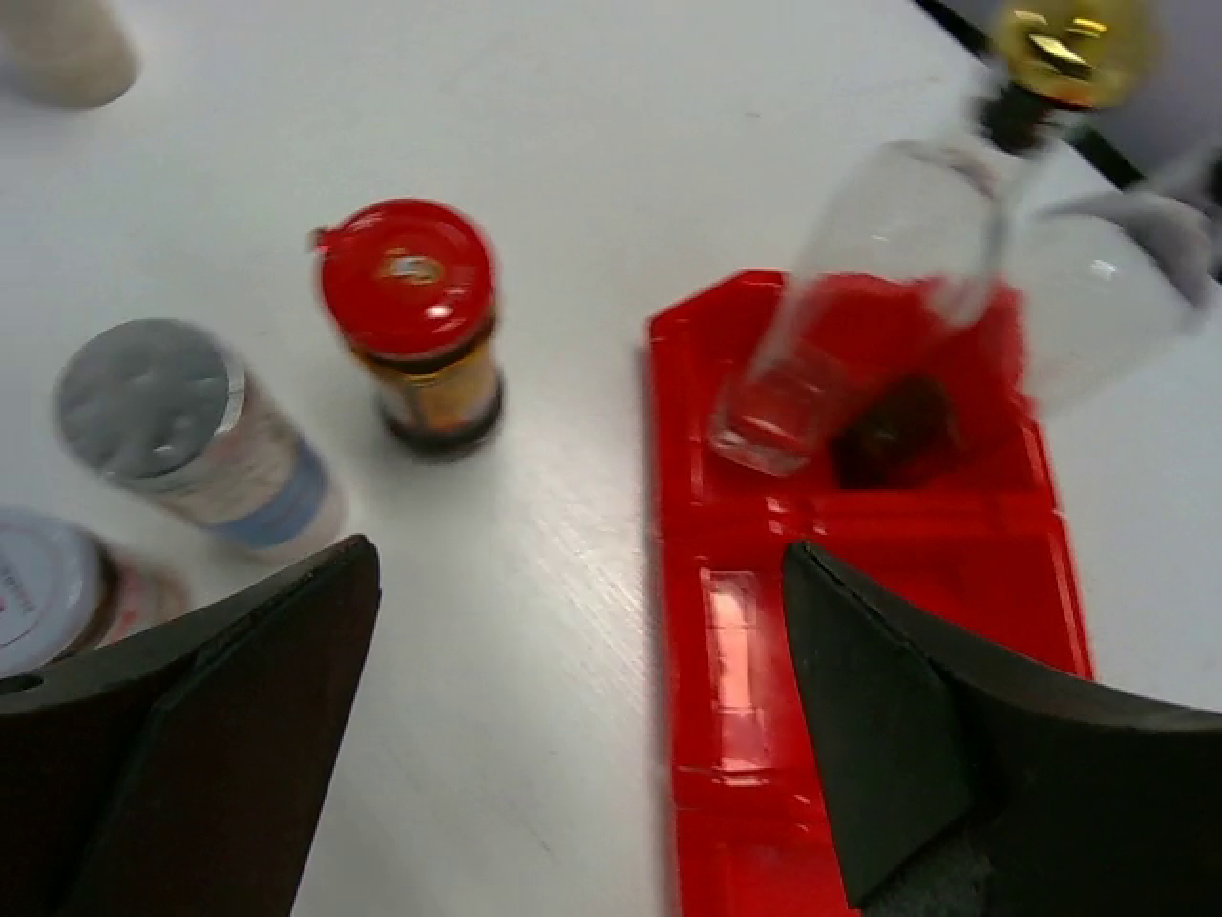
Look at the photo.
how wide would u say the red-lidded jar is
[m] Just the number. 0.059
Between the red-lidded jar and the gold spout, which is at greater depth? red-lidded jar
